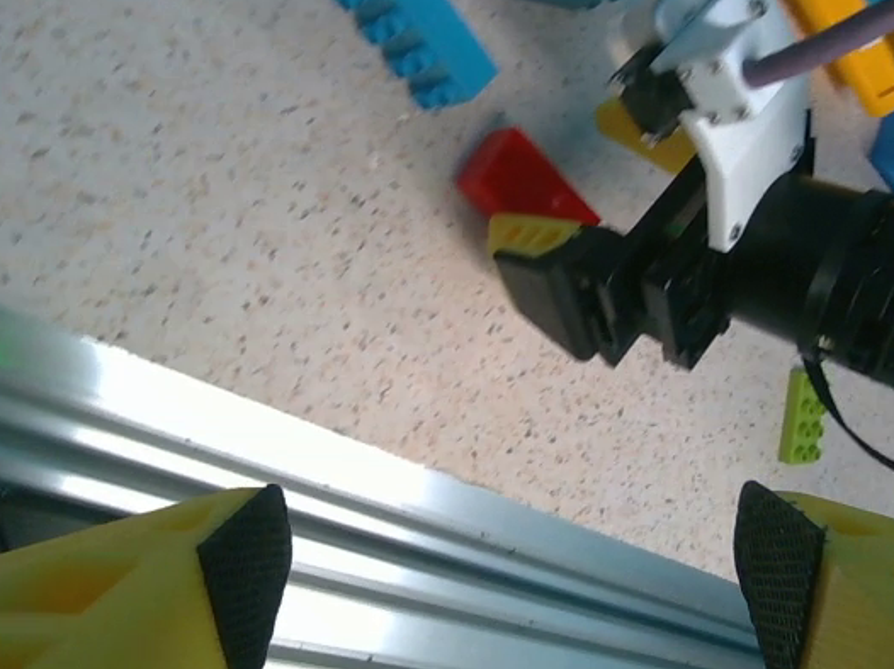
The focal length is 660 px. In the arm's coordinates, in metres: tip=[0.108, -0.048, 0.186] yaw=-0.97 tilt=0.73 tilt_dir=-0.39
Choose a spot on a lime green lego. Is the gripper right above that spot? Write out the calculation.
Lime green lego: at (803, 416)
Where the gripper would land: (219, 336)
Gap right in the image ≈ 0.366 m
Gap up in the image ≈ -0.093 m
Image right, in the arm's axes = (cos(yaw), sin(yaw)) = (cos(-0.97), sin(-0.97)) = (0.565, -0.825)
Image up, in the arm's axes = (-sin(yaw), cos(yaw)) = (0.825, 0.565)
Move = gap right × image right + gap up × image up = 0.366 × (0.565, -0.825) + (-0.093) × (0.825, 0.565) = (0.130, -0.354) m
Target = tip + move = (0.108, -0.048) + (0.130, -0.354) = (0.238, -0.402) m
Distance to move = √(0.130² + (-0.354)²) = 0.377 m
Lined up (within 0.02 m)? 0.377 ≥ 0.02, so no
